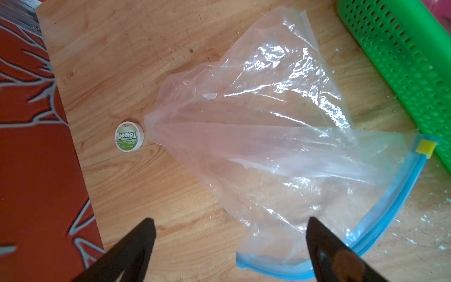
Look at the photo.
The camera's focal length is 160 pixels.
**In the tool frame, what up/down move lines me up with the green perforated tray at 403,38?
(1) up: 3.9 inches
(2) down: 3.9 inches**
1

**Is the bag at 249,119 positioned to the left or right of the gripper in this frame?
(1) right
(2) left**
1

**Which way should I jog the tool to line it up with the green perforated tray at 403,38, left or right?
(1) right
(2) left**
1

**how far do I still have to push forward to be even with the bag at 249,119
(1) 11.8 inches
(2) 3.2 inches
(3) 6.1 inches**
3

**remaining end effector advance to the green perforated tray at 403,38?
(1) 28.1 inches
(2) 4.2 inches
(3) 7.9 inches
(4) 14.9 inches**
2

